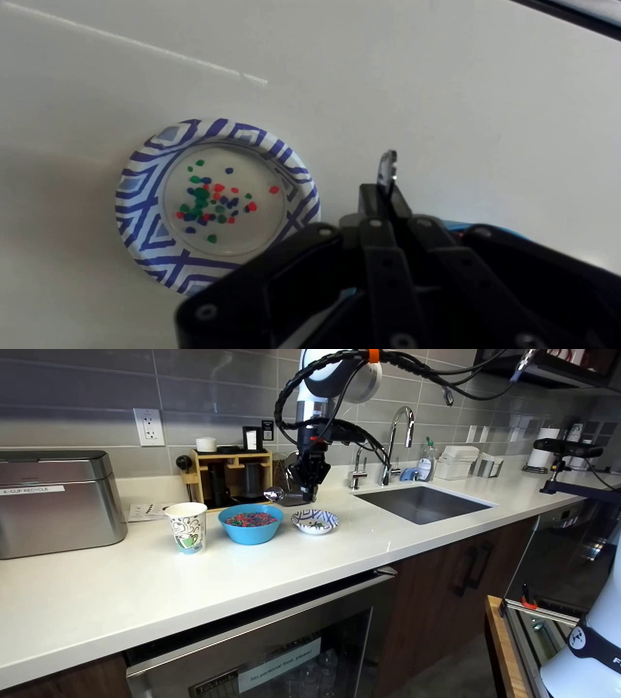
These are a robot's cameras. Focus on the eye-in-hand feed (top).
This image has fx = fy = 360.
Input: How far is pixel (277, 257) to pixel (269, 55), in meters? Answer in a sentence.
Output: Measured point to point, pixel (277, 257) and pixel (269, 55) are 0.194 m apart.
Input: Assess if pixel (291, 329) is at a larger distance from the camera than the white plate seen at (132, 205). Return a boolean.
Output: false
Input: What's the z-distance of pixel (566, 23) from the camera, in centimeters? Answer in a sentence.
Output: Measured from the camera, pixel (566, 23) is 26.8 cm away.
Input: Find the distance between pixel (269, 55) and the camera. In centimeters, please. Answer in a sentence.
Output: Pixel (269, 55) sits 26.4 cm from the camera.
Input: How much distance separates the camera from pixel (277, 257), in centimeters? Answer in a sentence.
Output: From the lens, pixel (277, 257) is about 10.8 cm away.
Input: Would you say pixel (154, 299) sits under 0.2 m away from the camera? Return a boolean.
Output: false
